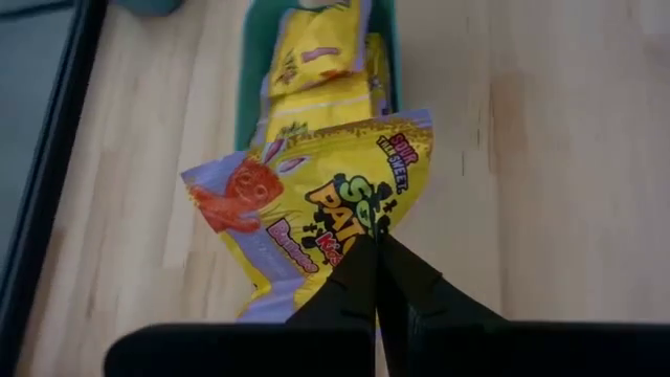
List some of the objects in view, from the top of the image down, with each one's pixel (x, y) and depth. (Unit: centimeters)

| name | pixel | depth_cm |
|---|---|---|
| green plastic bin | [262, 20] | 23.9 |
| black tray | [54, 120] | 32.5 |

